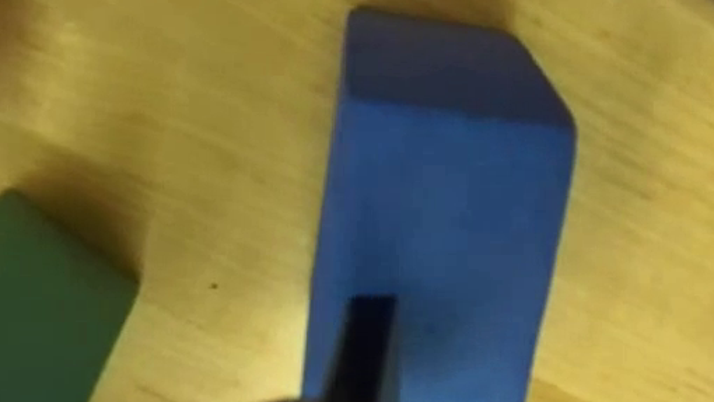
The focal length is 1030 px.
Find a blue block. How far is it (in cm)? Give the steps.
Location: (457, 202)
Edge pixels: (318, 238), (551, 272)
Span in the image = sqrt((551 - 318)^2 + (272 - 238)^2) = 235 px
True span: about 3.7 cm
Distance from the camera = focal length * true span / span in the image = 1030 * 3.7 / 235 = 16.2 cm
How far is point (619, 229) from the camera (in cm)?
24.4
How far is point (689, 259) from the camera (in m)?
0.249
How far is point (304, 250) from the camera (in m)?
0.237
